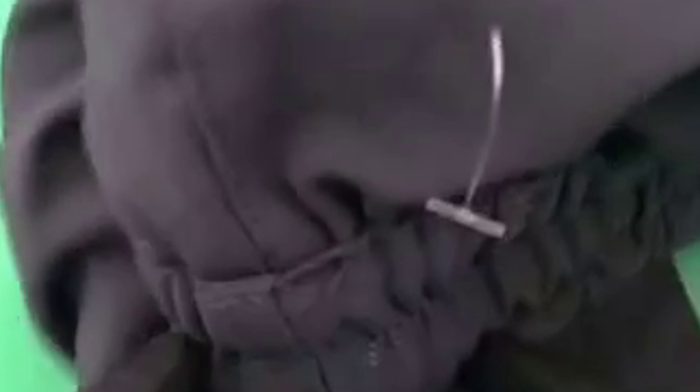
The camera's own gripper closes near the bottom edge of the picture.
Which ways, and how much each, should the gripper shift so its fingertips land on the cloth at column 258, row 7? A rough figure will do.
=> I'd say 1 cm left, 5 cm up and 0 cm forward.
